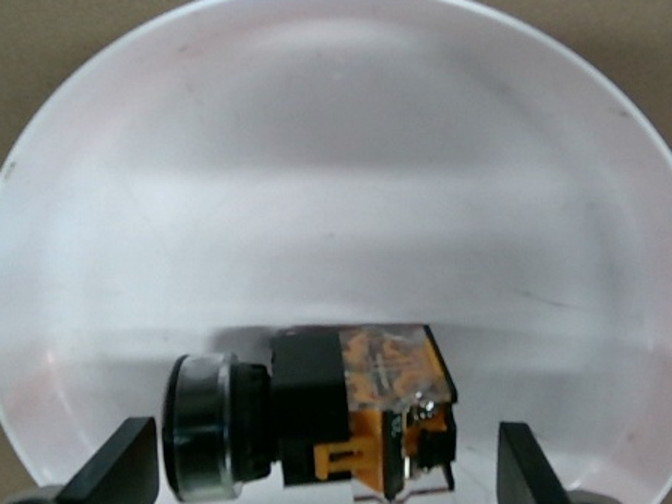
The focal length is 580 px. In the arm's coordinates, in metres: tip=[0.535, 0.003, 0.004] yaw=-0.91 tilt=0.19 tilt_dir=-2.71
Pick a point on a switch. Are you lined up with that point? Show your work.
Switch: pixel (339, 410)
Spot straight below the gripper: (335, 416)
Gap right in the image ≈ 0.005 m
Gap up in the image ≈ 0.024 m
Image right, in the arm's axes = (cos(yaw), sin(yaw)) = (cos(-0.91), sin(-0.91)) = (0.614, -0.790)
Image up, in the arm's axes = (-sin(yaw), cos(yaw)) = (0.790, 0.614)
Move = gap right * image right + gap up * image up = 0.005 * (0.614, -0.790) + 0.024 * (0.790, 0.614) = (0.022, 0.011) m
New position = tip + move = (0.535, 0.003) + (0.022, 0.011) = (0.557, 0.014) m
Length of the move = sqrt(0.022^2 + 0.011^2) = 0.025 m
Lined up (within 0.02 m)? 0.025 >= 0.02, so no
